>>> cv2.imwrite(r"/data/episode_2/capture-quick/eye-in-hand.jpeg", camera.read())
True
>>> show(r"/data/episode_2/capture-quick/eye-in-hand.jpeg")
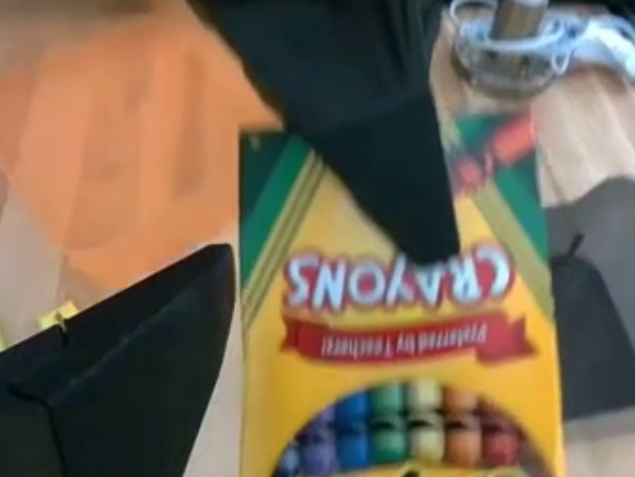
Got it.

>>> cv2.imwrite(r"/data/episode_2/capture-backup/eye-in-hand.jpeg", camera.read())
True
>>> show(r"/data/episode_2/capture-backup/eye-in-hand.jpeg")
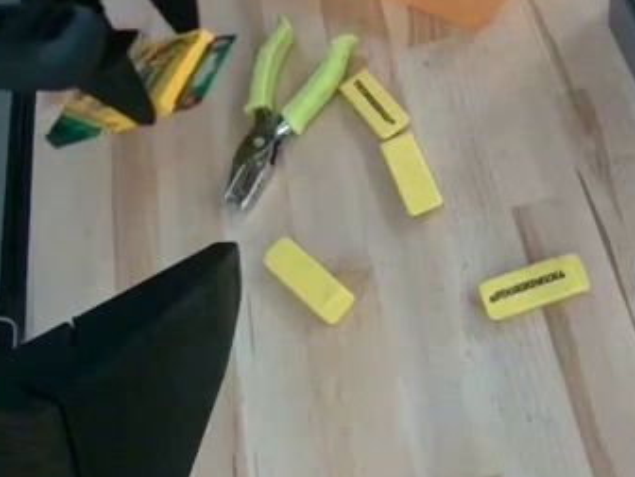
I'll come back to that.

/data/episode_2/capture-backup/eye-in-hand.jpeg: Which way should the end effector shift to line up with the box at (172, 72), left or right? Left.
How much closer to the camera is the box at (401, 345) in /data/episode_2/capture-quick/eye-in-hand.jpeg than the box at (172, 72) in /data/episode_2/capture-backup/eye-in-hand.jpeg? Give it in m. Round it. 0.22 m.
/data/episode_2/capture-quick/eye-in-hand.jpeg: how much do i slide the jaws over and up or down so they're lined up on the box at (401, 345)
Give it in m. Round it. Left 0.01 m, then down 0.03 m.
